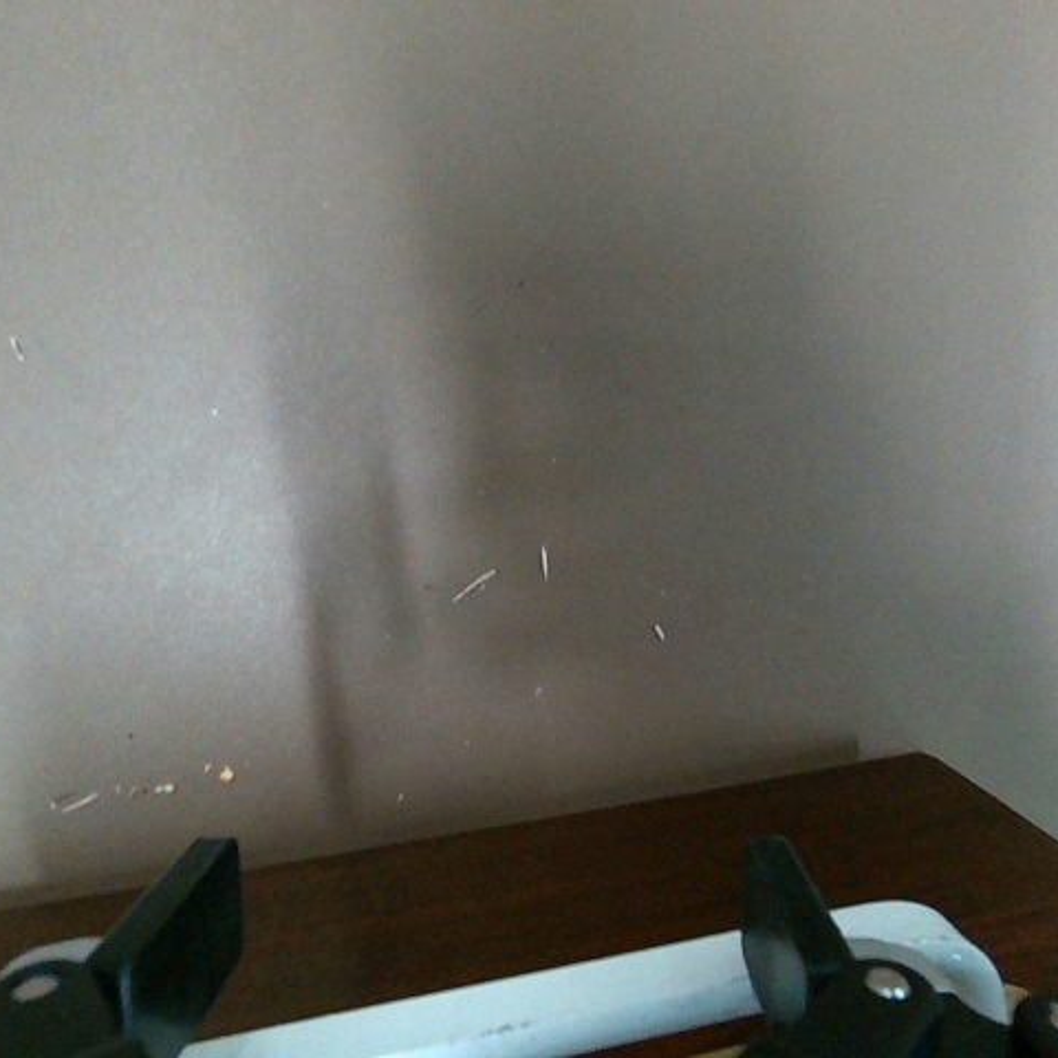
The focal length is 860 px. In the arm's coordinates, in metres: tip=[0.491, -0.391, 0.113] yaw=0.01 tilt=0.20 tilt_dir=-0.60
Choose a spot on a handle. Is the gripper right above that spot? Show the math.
Handle: pixel (583, 1003)
Going straight down, the gripper lands at: (454, 657)
Offset right in the picture ≈ 0.014 m
Offset up in the picture ≈ -0.019 m
Picture right, in the arm's axes = (cos(yaw), sin(yaw)) = (cos(0.01), sin(0.01)) = (1.000, 0.010)
Picture up, in the arm's axes = (-sin(yaw), cos(yaw)) = (-0.010, 1.000)
Move = offset right × picture right + offset up × picture up = 0.014 × (1.000, 0.010) + (-0.019) × (-0.010, 1.000) = (0.014, -0.019) m
Goal = tip + move = (0.491, -0.391) + (0.014, -0.019) = (0.505, -0.410) m
Length of the move = √(0.014² + (-0.019)²) = 0.024 m
Lined up (within 0.02 m)? 0.024 ≥ 0.02, so no
